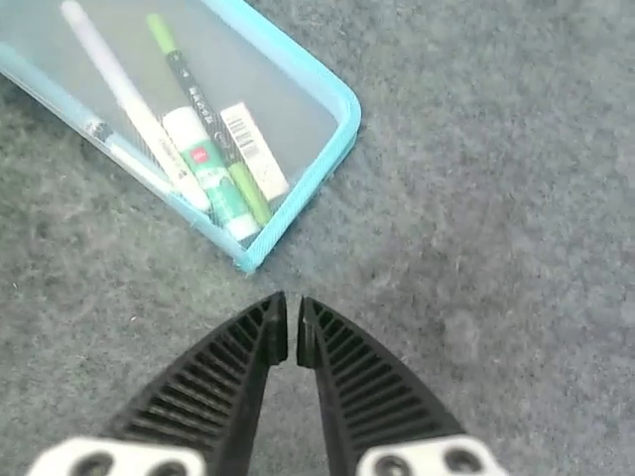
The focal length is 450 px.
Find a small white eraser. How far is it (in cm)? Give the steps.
Pixel: (253, 149)
Edge pixels: (230, 106), (278, 195)
Span in the image = √((278 − 230)² + (195 − 106)²) = 101 px
Physical span ≈ 6.3 cm
Depth = focal length × physical span / span in the image = 450 × 6.3 / 101 = 28.1 cm
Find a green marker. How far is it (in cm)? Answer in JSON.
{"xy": [188, 84], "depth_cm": 27.3}
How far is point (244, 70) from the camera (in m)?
0.283
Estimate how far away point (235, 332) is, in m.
0.118
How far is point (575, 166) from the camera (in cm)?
32.9
